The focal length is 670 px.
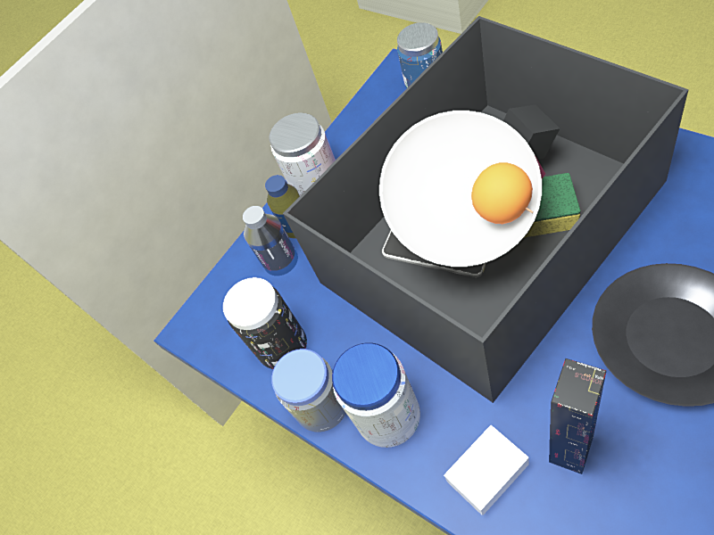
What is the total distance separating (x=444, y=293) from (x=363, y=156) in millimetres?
213

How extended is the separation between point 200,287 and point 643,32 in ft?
5.588

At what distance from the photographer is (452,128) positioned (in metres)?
0.854

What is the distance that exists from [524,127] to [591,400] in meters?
0.422

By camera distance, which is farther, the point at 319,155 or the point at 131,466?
the point at 131,466

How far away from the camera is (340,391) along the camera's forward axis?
0.719m

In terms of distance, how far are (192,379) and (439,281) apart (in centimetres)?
79.1

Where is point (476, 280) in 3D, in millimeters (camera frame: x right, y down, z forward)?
(161, 17, 906)

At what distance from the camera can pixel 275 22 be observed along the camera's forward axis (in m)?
1.282

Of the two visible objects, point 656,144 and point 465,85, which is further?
point 465,85

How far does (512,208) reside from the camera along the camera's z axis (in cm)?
78.3

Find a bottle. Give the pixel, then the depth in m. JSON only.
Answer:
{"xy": [269, 242], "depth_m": 0.921}

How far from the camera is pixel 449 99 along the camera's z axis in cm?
97.5

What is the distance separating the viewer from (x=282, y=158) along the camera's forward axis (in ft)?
3.187

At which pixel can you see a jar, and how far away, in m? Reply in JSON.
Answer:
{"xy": [417, 50], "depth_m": 1.038}

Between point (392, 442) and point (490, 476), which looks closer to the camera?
point (490, 476)

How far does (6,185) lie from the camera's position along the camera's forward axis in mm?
966

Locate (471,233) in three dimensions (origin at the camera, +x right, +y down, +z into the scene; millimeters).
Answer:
(145, -44, 852)

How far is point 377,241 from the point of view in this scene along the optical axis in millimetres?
978
